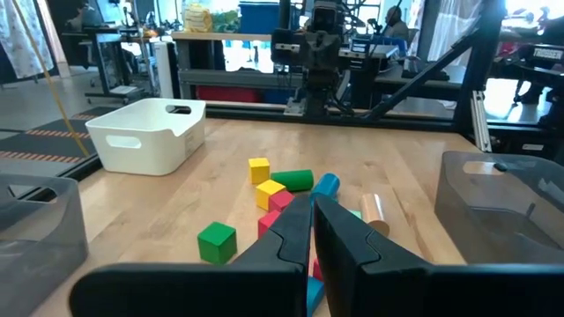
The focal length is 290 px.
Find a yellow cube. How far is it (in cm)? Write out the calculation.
Pixel: (269, 187)
Edges: (257, 204), (275, 182)
Span in the image = √((275 − 257)² + (204 − 182)²) = 28 px
Real span ≈ 3.8 cm
Distance = focal length × real span ÷ span in the image = 290 × 3.8 ÷ 28 = 39.4 cm
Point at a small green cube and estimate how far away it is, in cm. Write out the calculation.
Pixel: (218, 236)
Edges: (198, 243), (236, 243)
Span in the image = 236 − 198 = 38 px
Real span ≈ 3.9 cm
Distance = focal length × real span ÷ span in the image = 290 × 3.9 ÷ 38 = 29.8 cm
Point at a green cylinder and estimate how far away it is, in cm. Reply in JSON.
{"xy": [296, 180], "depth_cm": 42.4}
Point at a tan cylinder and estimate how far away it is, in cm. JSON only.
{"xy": [371, 202], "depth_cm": 36.4}
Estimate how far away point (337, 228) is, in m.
0.08
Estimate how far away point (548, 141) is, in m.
0.69
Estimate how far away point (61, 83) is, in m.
4.73
